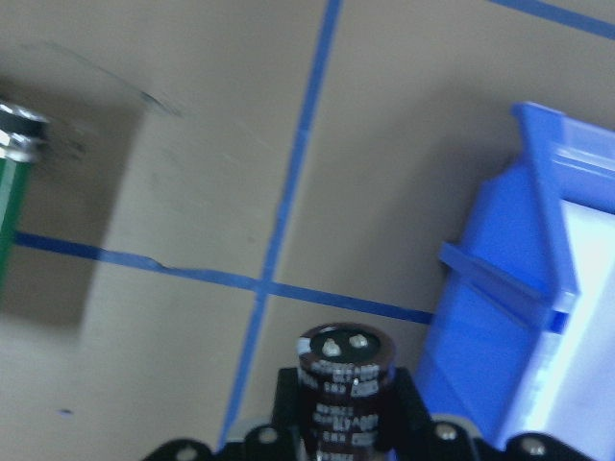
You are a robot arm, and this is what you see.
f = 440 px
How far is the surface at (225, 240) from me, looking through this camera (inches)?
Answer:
12.8
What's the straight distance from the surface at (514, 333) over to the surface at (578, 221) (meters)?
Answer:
0.134
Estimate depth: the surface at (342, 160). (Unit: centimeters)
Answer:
32.2
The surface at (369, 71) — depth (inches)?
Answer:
12.3
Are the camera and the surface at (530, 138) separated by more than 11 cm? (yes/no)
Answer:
yes
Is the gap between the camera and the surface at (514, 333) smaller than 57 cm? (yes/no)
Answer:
yes
